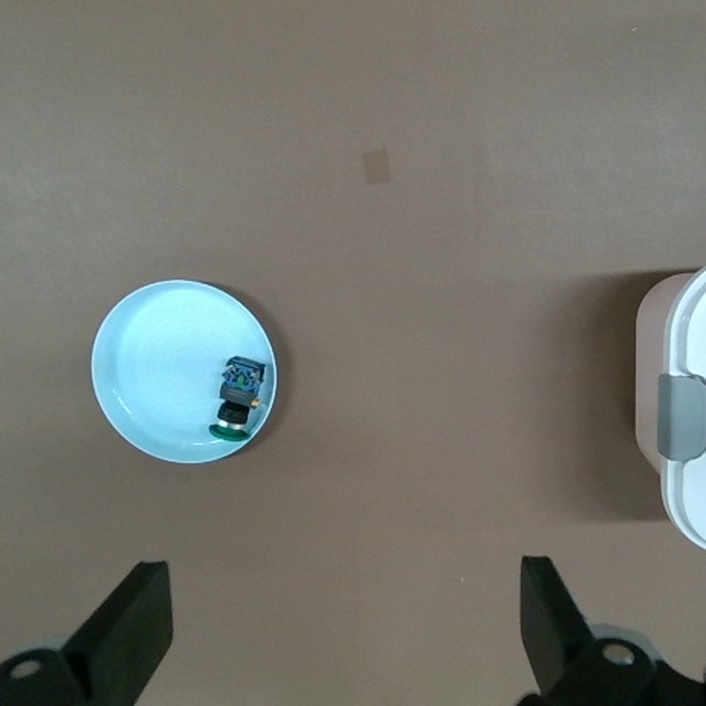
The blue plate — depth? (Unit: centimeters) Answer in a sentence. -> The camera is separated from the blue plate by 59.6 cm.
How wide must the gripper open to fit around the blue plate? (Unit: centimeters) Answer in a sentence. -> The blue plate is approximately 18.5 cm in width.
